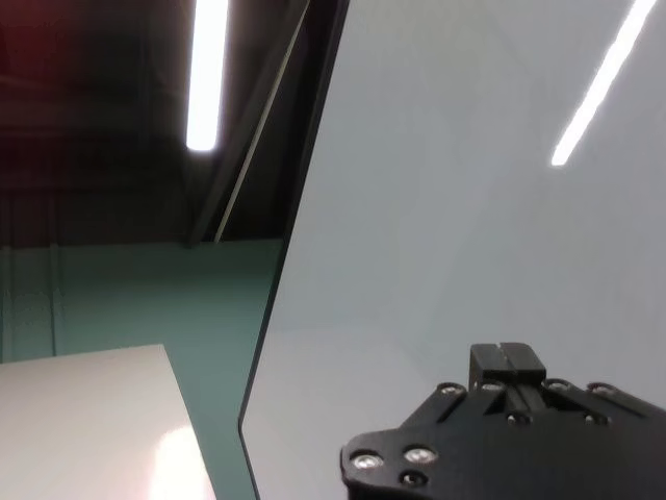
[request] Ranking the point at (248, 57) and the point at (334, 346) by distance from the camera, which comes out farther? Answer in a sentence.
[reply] The point at (248, 57) is further.
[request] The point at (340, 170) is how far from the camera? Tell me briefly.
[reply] Maybe 2 feet.
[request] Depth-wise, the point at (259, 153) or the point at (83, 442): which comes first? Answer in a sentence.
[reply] The point at (83, 442) is closer.
